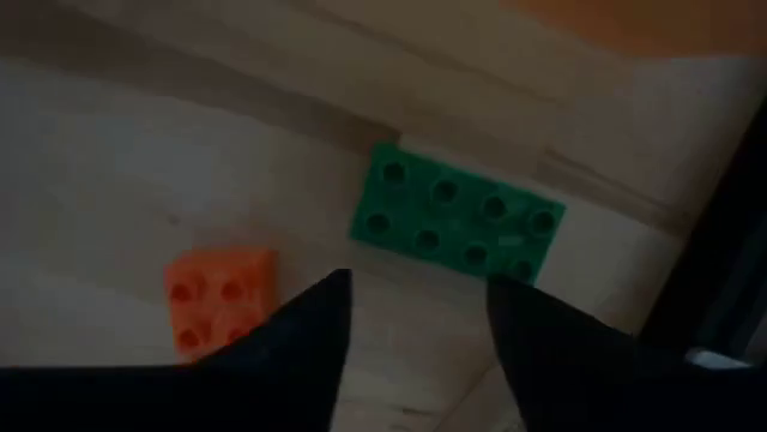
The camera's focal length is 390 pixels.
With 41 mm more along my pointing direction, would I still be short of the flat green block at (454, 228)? No.
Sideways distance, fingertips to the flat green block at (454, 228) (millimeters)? Right by 11 mm.
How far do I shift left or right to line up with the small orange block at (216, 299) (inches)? Left by 2.6 in.
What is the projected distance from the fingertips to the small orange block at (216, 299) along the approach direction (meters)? 0.014 m.
